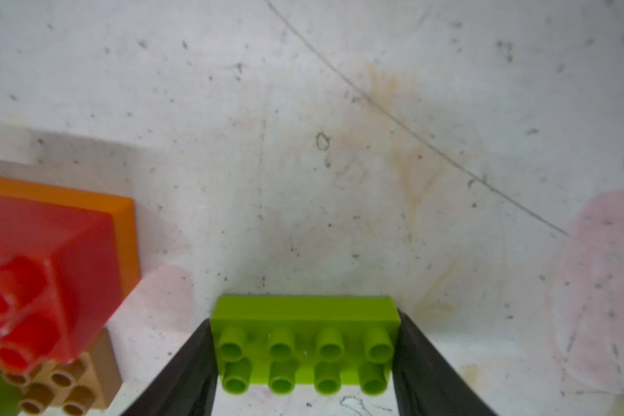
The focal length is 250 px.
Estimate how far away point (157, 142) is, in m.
0.073
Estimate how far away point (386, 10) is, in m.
0.061
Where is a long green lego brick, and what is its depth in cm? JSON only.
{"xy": [286, 340], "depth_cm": 8.1}
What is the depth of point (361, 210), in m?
0.080
